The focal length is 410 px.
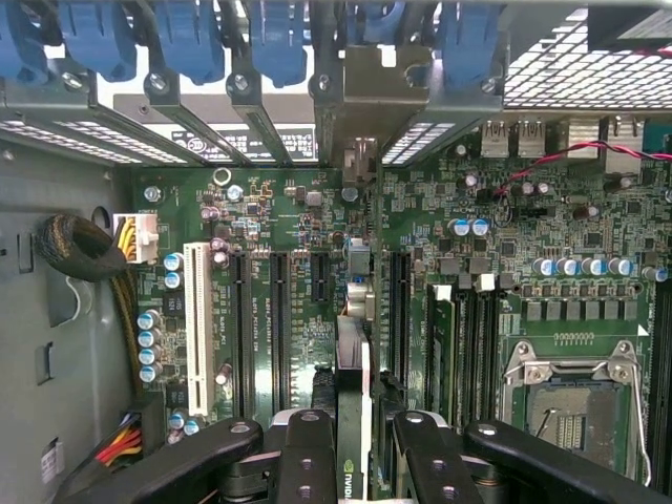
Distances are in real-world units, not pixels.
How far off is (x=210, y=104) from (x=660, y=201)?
0.761ft

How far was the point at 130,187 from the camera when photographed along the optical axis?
0.208m

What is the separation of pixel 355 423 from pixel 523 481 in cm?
4.9

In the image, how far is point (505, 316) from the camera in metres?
0.218

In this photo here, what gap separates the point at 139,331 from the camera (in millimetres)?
212

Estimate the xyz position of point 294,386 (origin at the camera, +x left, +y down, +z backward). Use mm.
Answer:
(21, 69, -218)

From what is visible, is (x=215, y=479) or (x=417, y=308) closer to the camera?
(x=215, y=479)

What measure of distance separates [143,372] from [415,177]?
6.71 inches

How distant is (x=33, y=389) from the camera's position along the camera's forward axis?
5.86 inches

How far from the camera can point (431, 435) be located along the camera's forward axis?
96mm

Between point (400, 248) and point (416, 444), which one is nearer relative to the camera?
point (416, 444)

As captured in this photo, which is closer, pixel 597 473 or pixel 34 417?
pixel 597 473

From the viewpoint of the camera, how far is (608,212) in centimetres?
21.6

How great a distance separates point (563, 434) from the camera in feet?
0.731

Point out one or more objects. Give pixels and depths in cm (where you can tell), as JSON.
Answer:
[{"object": "motherboard", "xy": [263, 210], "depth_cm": 21.1}, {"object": "small capacitors", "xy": [152, 335], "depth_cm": 20.9}, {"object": "gpu", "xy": [355, 369]}]

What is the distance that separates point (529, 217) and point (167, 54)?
186 millimetres

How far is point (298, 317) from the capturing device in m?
0.216

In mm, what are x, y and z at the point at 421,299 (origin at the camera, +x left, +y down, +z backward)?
(-45, 22, -216)
